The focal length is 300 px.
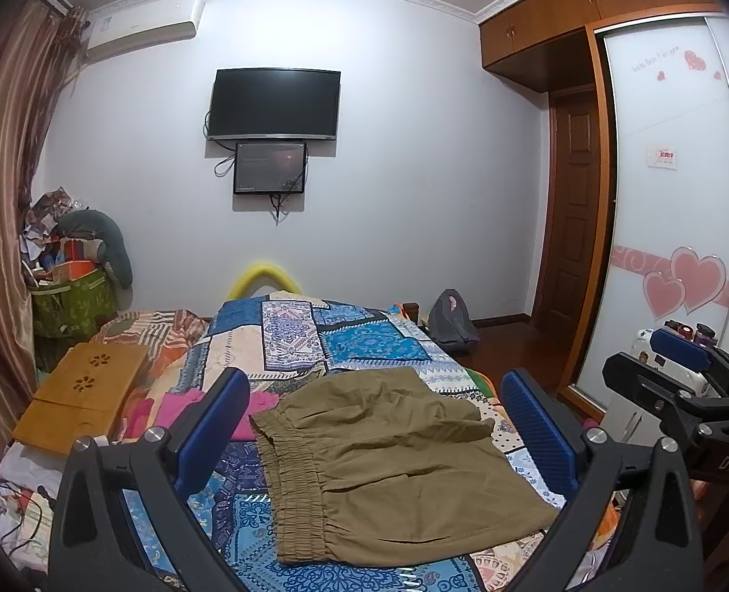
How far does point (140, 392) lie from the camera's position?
2.133 feet

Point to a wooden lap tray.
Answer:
(86, 396)

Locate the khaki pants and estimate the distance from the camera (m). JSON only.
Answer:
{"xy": [389, 460], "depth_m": 0.376}

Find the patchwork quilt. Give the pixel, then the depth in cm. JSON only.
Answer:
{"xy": [354, 331], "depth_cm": 89.3}

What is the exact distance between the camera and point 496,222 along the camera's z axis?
2.081 meters

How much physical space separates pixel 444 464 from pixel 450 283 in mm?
1844

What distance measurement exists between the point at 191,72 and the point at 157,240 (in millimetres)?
1030

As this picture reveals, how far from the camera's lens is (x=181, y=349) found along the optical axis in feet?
3.115

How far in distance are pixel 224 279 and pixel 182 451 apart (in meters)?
1.764

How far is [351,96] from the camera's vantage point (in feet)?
5.014

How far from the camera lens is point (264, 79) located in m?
1.304

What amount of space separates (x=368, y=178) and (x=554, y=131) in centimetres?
165.2

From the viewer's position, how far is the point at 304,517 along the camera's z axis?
0.868 feet

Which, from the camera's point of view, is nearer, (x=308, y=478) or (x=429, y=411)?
(x=308, y=478)

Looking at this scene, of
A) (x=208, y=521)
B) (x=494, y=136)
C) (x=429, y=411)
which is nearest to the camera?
(x=208, y=521)

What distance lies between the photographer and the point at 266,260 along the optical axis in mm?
1693

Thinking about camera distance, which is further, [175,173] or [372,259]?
[372,259]

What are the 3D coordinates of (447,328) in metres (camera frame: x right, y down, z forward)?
(0.520, 0.207, 1.856)

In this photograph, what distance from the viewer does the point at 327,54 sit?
4.577 feet

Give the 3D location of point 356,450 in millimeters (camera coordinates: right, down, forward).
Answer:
(-13, 228, 405)
